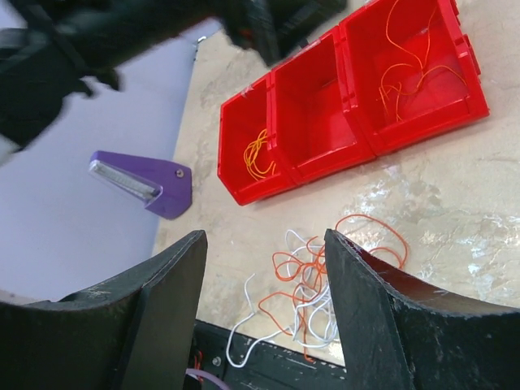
**Question:** In this picture, how far from the camera is the red tray @ 394,133? Round it. Don't use digits.
**Answer:** fourteen inches

**Question:** how much to nudge the hand left or right for the red tray @ 394,133
Round it. Don't use digits.
**Answer:** right: six inches

